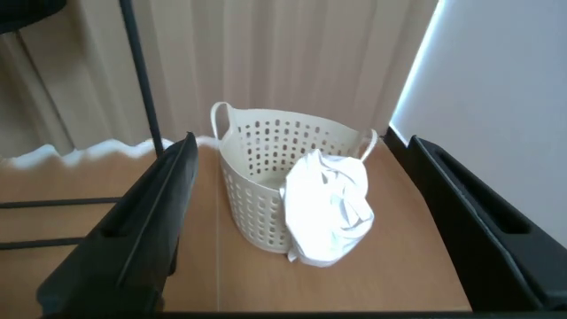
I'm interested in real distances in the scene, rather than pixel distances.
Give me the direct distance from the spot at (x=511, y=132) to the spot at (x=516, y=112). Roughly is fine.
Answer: About 6cm.
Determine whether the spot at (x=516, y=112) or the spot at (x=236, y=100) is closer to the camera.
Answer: The spot at (x=516, y=112).
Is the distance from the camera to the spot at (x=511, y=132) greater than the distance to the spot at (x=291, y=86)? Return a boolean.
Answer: False
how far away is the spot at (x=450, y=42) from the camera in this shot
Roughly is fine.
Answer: About 101cm.
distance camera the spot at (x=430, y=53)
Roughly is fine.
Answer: About 111cm.
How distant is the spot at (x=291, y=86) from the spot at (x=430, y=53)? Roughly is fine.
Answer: About 55cm.
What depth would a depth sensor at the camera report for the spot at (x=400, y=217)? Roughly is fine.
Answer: About 105cm.
